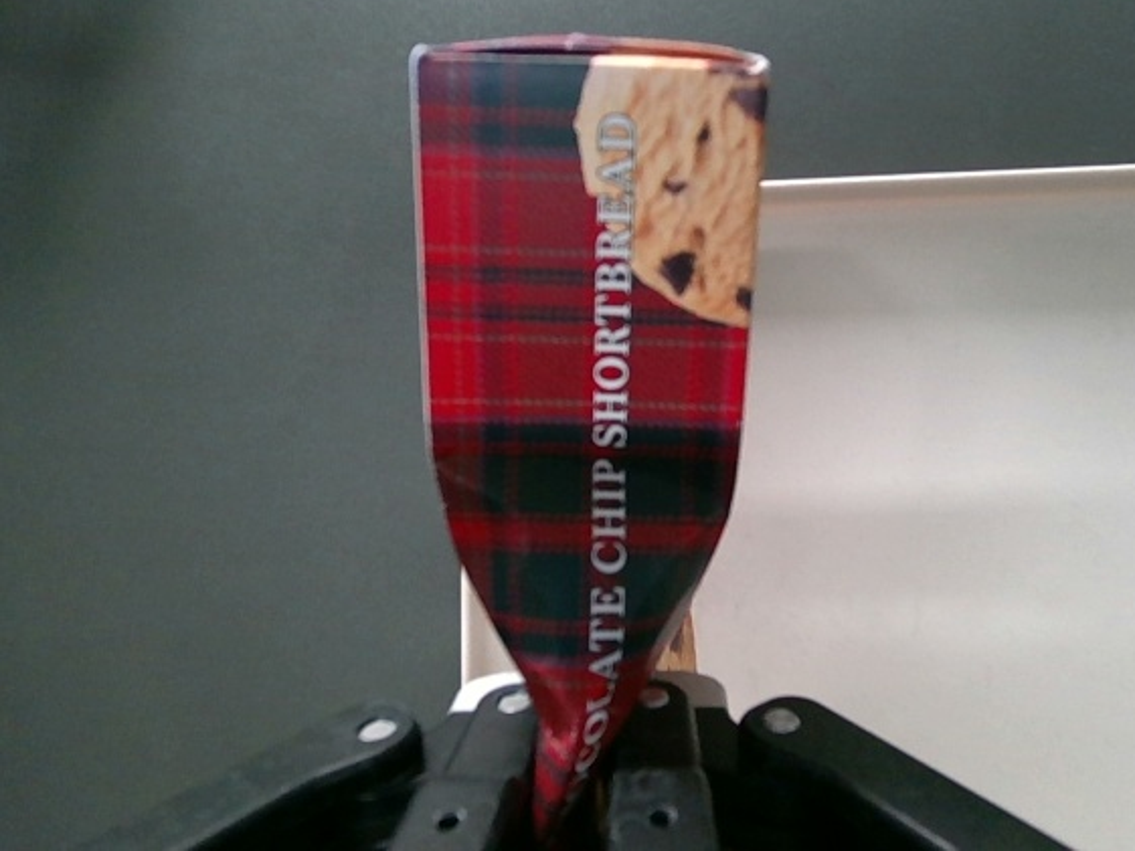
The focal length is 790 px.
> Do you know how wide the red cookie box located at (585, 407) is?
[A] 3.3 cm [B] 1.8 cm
[A]
